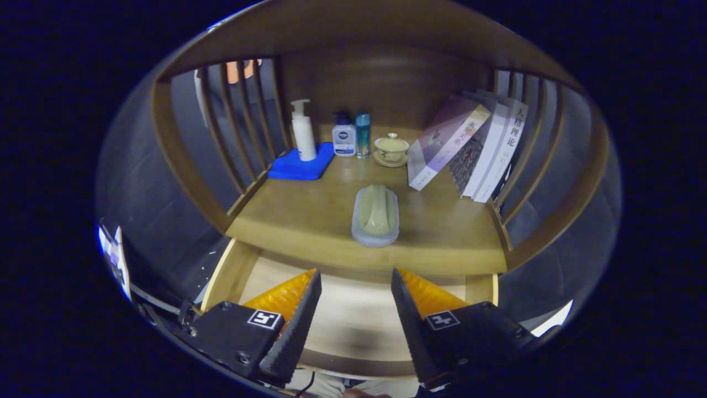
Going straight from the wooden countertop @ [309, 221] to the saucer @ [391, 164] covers nine inches.
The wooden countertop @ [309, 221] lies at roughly twelve inches from the camera.
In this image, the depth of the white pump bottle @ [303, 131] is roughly fifteen inches.
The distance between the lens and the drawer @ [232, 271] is ten inches.
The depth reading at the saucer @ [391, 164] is sixteen inches.
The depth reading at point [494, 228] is eleven inches.
